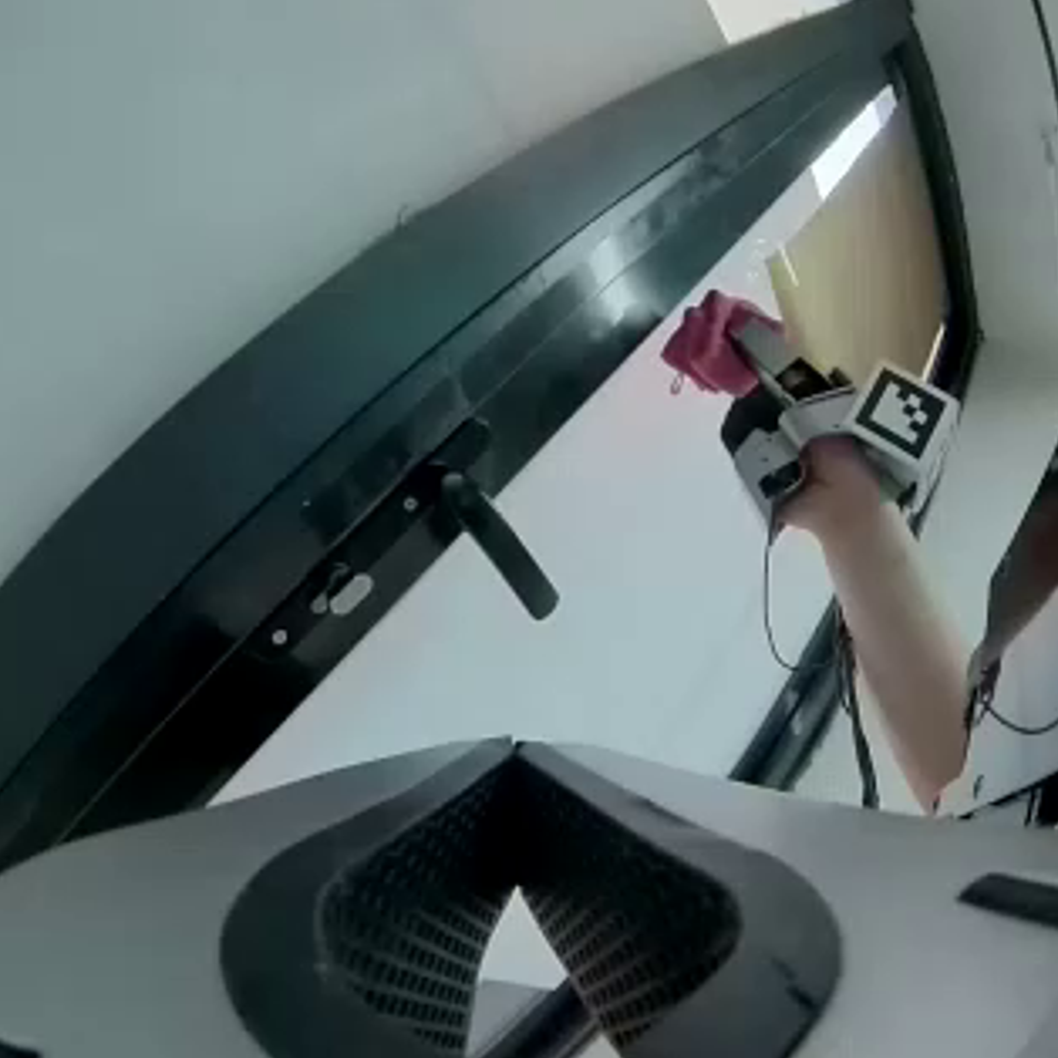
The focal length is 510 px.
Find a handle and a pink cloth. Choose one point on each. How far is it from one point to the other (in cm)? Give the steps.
Handle: pixel (473, 510), depth ≈ 25.5 cm
Pink cloth: pixel (705, 355), depth ≈ 39.9 cm
Difference across the image ≈ 20.8 cm
Depth difference = 39.9 - 25.5 = 14.4 cm
Total distance = sqrt(difference across the image^2 + depth difference^2) = sqrt(20.8^2 + 14.4^2) = 25.3 cm
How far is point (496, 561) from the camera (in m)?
0.26
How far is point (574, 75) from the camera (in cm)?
29.2
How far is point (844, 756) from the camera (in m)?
0.58
